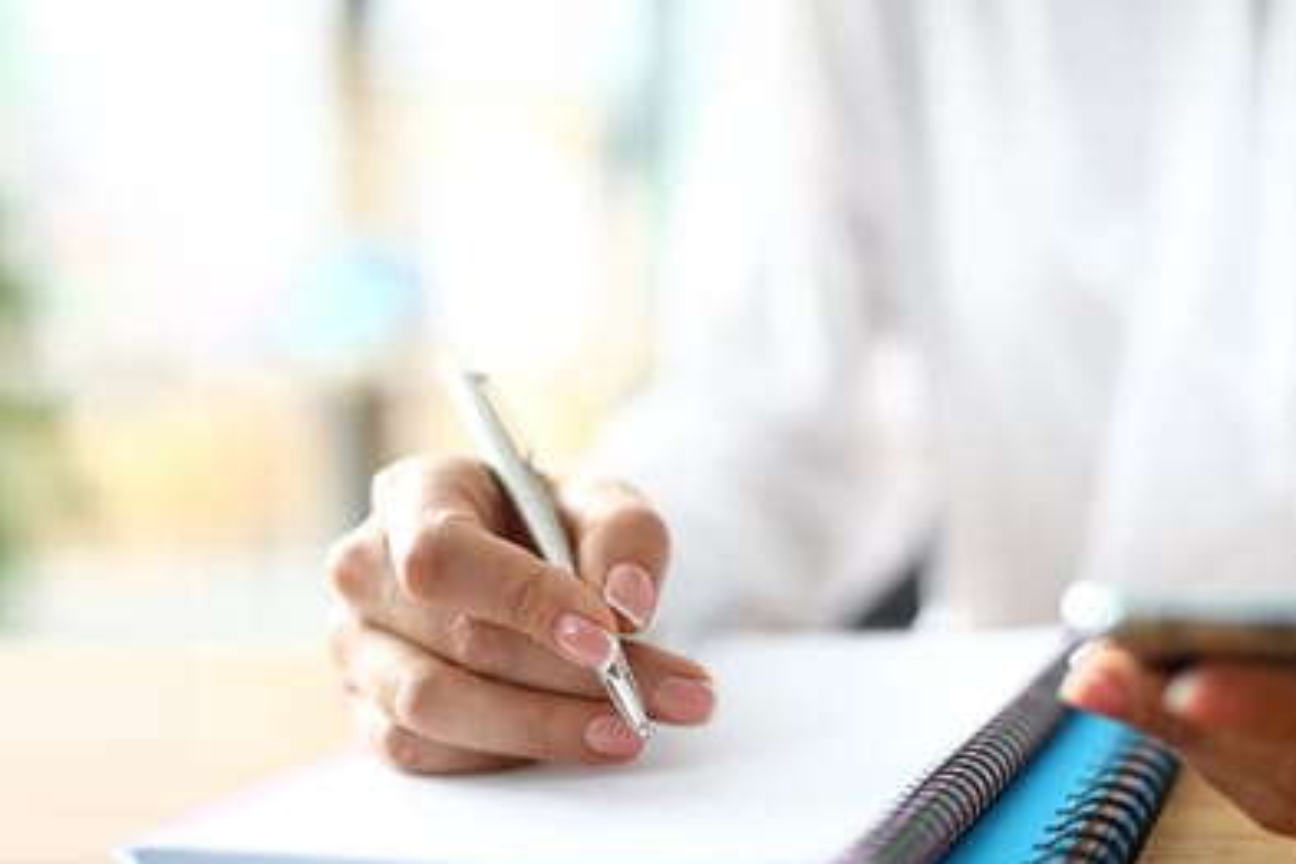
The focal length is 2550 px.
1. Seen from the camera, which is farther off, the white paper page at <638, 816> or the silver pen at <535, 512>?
The silver pen.
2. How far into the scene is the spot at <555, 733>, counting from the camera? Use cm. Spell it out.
Fifty-nine centimetres.
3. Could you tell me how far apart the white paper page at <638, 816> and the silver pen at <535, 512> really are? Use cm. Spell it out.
Twelve centimetres.
